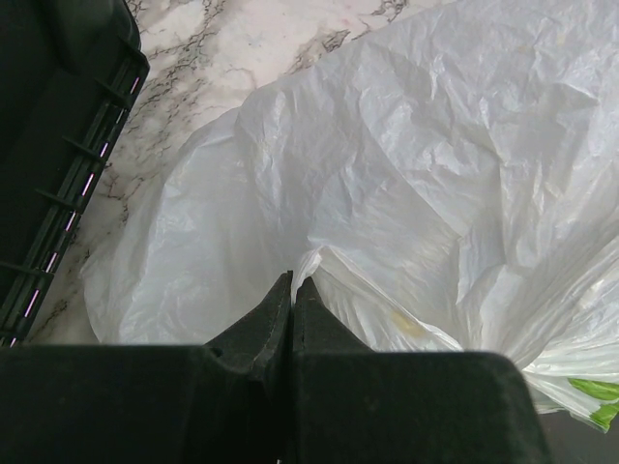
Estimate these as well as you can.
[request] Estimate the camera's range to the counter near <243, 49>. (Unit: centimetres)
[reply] 33.2cm
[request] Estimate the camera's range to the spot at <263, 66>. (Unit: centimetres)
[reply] 33.7cm
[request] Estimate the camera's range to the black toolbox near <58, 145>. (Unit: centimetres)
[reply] 15.4cm
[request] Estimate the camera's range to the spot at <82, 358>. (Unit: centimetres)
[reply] 3.3cm
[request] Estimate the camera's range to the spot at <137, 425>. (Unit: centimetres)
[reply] 2.9cm
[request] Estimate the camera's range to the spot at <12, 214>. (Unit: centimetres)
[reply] 14.0cm
